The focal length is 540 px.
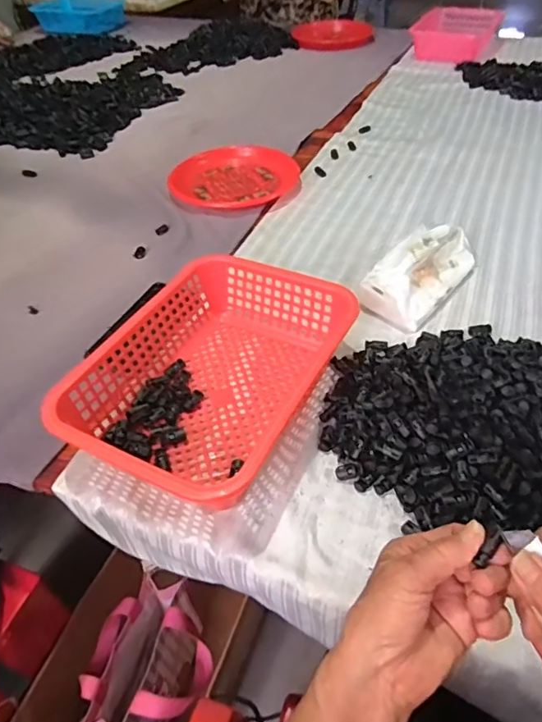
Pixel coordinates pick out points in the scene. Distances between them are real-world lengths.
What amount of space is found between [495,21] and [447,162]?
2.460 feet

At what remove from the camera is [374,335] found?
651 millimetres

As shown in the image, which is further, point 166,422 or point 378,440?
point 166,422

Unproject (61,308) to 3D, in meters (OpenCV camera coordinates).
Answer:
(-0.279, -0.071, 0.720)

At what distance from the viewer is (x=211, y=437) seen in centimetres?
56.3

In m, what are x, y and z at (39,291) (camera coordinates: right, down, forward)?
(-0.317, -0.095, 0.740)

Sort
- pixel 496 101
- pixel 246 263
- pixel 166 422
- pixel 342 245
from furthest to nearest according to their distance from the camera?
1. pixel 496 101
2. pixel 342 245
3. pixel 246 263
4. pixel 166 422

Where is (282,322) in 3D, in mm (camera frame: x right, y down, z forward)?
(13, -47, 653)

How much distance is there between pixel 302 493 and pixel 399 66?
4.060 feet

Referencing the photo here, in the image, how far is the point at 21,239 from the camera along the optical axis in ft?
2.730

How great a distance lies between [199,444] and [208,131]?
2.779ft

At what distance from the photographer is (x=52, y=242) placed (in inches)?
32.19

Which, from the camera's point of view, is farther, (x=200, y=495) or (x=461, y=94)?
(x=461, y=94)

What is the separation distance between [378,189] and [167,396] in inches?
21.01

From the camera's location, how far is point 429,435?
51.1 centimetres

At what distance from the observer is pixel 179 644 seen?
0.816 m

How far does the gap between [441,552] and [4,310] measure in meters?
0.626

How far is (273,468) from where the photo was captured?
1.771ft

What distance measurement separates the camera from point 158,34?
1.574m

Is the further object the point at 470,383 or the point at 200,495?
the point at 470,383

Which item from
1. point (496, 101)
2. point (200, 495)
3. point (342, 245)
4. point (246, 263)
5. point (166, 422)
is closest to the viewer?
point (200, 495)

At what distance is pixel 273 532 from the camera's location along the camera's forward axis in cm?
49.3

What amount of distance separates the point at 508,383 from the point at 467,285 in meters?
0.227
